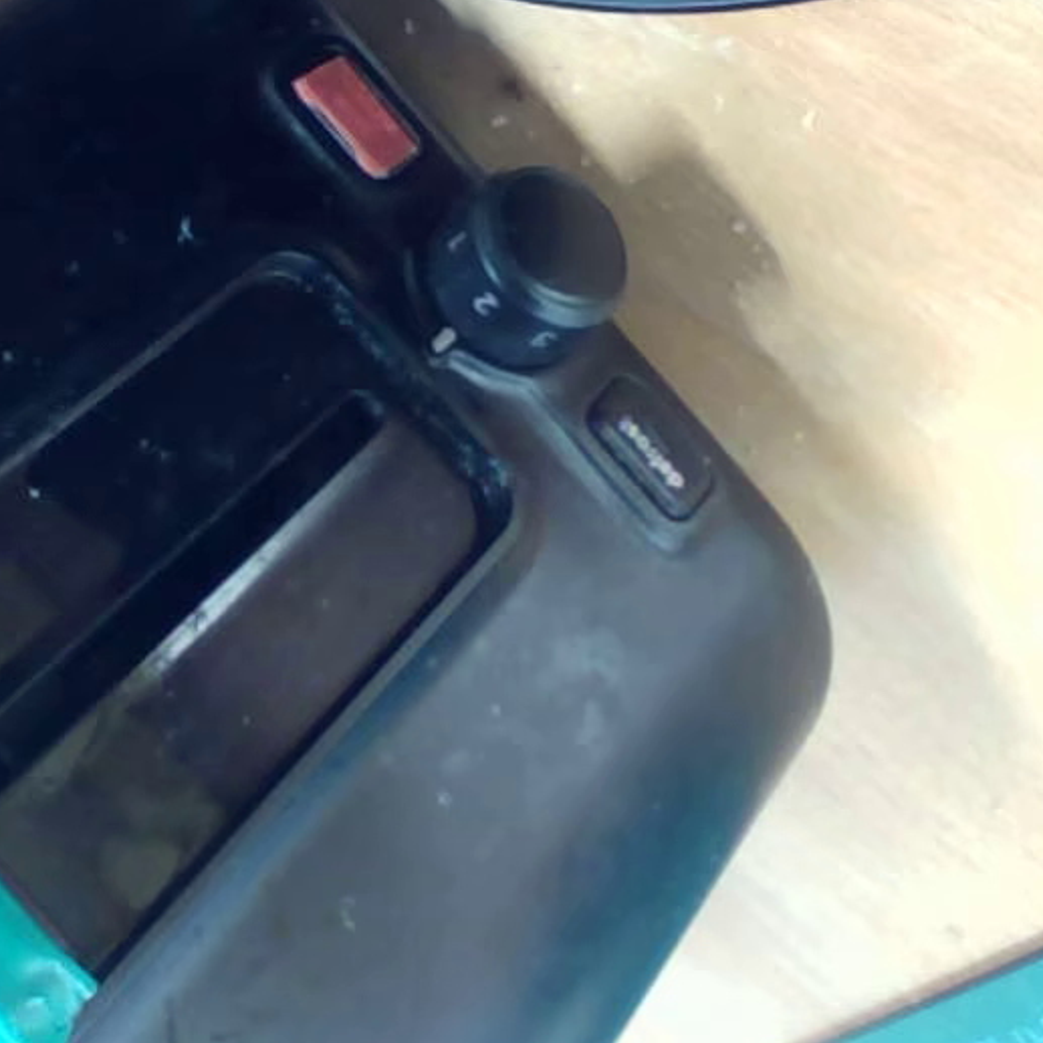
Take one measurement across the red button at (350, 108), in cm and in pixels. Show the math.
Actual size ≈ 2.5 cm
Edge pixels: (315, 69), (402, 165)
Size in the image = √((402 − 315)² + (165 − 69)²) = 130 px
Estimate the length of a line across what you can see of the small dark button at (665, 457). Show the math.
Actual size ≈ 2.9 cm
Edge pixels: (604, 392), (705, 499)
Size in the image = √((705 − 604)² + (499 − 392)²) = 147 px
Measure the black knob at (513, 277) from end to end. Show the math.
Actual size ≈ 3.8 cm
Edge pixels: (450, 331), (603, 202)
Size in the image = √((603 − 450)² + (331 − 202)²) = 200 px
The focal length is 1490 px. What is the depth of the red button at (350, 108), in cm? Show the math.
Distance from the camera = focal length × actual size ÷ size in the image = 1490 × 2.5 ÷ 130 = 28.7 cm
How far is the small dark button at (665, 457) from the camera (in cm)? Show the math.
Distance from the camera = focal length × actual size ÷ size in the image = 1490 × 2.9 ÷ 147 = 29.4 cm
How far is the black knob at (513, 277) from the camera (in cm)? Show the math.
Distance from the camera = focal length × actual size ÷ size in the image = 1490 × 3.8 ÷ 200 = 28.3 cm
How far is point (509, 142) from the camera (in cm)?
33.6
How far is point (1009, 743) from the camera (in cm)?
33.6
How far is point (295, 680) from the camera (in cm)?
23.0
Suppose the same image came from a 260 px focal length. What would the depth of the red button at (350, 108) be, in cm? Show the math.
Distance from the camera = focal length × actual size ÷ size in the image = 260 × 2.5 ÷ 130 = 5.0 cm
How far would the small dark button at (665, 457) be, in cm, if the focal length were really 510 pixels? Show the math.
Distance from the camera = focal length × actual size ÷ size in the image = 510 × 2.9 ÷ 147 = 10.1 cm
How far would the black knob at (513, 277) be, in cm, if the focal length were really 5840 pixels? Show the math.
Distance from the camera = focal length × actual size ÷ size in the image = 5840 × 3.8 ÷ 200 = 111.0 cm
